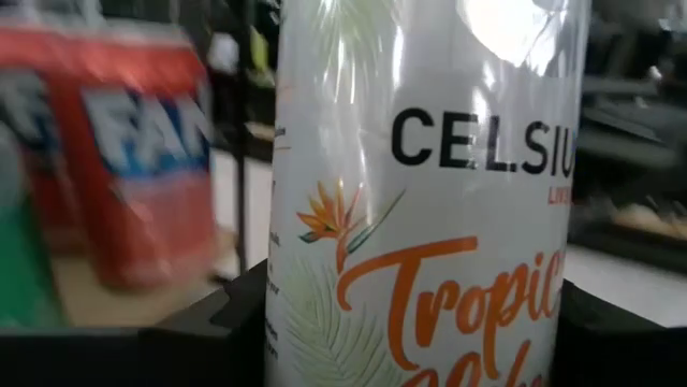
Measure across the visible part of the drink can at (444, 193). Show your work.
True size ≈ 5.3 cm
Opposite edges: (273, 185), (569, 200)
Size in pixels = sqrt((569 - 273)^2 + (200 - 185)^2) = 296 px
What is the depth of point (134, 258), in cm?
16.6
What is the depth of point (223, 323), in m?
0.060
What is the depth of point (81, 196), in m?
0.154
